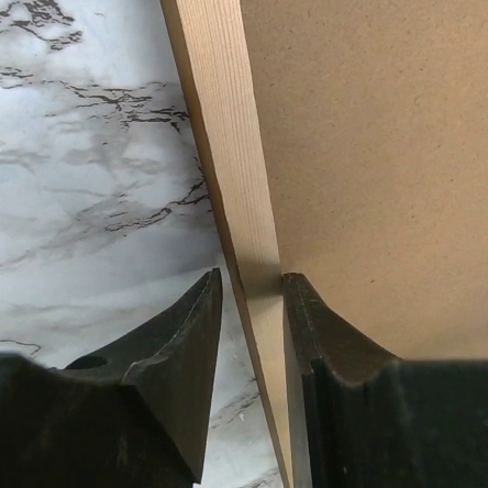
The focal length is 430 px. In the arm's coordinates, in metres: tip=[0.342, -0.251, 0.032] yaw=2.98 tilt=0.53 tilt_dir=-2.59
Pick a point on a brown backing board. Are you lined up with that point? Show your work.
Brown backing board: at (430, 106)
Where the gripper would land: (254, 283)
Offset right in the picture ≈ 0.066 m
Offset up in the picture ≈ 0.053 m
Picture right, in the arm's axes = (cos(yaw), sin(yaw)) = (cos(2.98), sin(2.98)) = (-0.987, 0.161)
Picture up, in the arm's axes = (-sin(yaw), cos(yaw)) = (-0.161, -0.987)
Move = offset right × picture right + offset up × picture up = 0.066 × (-0.987, 0.161) + 0.053 × (-0.161, -0.987) = (-0.074, -0.042) m
Target = tip + move = (0.342, -0.251) + (-0.074, -0.042) = (0.268, -0.293) m
Distance to move = √((-0.074)² + (-0.042)²) = 0.085 m
Lined up (within 0.02 m)? 0.085 ≥ 0.02, so no
